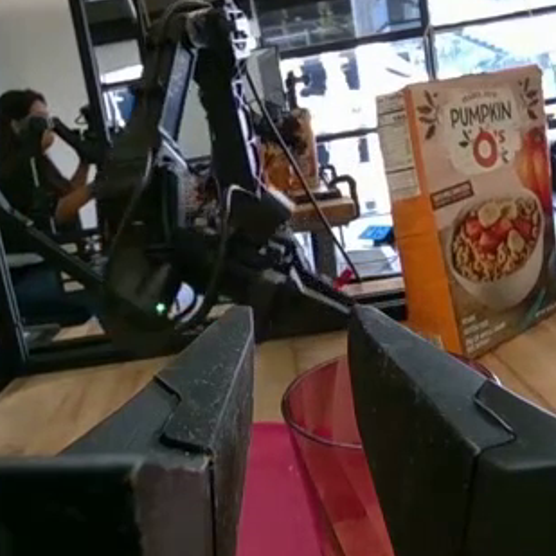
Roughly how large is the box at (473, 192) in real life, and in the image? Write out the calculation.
True size: about 28.7 cm
Edges: (456, 79), (497, 342)
Size in pixels = sqrt((497 - 456)^2 + (342 - 79)^2) = 266 px
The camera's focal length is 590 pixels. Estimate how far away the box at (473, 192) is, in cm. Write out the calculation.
Depth = focal length * true size / size in pixels = 590 * 28.7 / 266 = 63.7 cm
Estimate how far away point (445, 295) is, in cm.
61.4
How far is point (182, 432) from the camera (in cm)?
6.2
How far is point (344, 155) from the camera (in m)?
4.369
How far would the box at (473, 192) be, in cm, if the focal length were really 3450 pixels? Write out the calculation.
Depth = focal length * true size / size in pixels = 3450 * 28.7 / 266 = 372.2 cm
